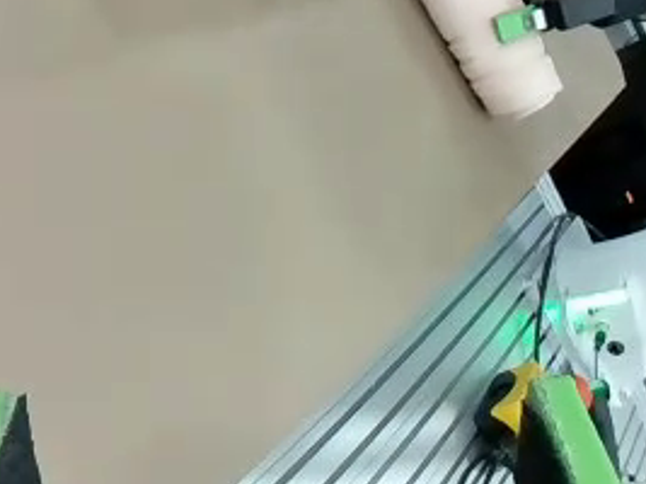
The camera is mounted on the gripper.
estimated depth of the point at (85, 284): 39 centimeters.
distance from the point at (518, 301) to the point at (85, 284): 73 centimeters.
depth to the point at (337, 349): 51 centimeters.
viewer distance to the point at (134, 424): 39 centimeters.
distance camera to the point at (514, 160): 78 centimeters.
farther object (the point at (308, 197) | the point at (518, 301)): The point at (518, 301).
